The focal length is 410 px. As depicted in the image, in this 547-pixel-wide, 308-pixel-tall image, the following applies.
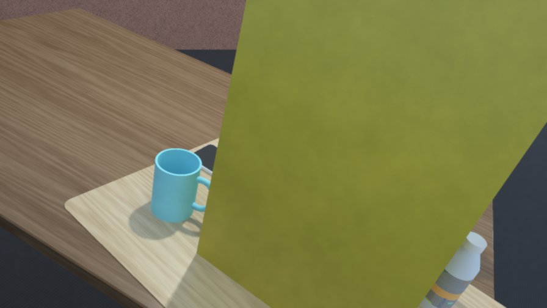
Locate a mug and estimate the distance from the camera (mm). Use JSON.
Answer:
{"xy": [176, 187], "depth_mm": 609}

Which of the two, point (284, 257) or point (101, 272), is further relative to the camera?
point (101, 272)

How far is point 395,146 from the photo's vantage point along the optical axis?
0.381 metres

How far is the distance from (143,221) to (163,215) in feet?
0.103

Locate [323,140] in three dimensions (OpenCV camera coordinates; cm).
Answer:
(5.1, -1.3, 42.0)

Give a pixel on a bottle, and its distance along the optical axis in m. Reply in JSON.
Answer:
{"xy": [456, 274], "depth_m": 0.576}

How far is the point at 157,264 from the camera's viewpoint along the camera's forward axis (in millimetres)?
574

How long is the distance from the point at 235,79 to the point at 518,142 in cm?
27.8

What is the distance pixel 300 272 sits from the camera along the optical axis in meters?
0.507

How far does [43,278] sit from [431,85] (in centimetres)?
161.4

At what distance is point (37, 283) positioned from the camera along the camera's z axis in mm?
1494

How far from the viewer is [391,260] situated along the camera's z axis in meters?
0.429

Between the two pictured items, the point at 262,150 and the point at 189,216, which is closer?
the point at 262,150

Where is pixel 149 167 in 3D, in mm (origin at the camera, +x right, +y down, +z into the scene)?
(-225, 25, 743)

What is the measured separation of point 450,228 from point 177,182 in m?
0.379

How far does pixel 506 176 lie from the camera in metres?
0.338

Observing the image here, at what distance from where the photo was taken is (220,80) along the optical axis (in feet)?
3.671

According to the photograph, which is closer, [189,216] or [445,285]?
[445,285]

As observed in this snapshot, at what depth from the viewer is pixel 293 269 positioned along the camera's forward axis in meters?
0.511
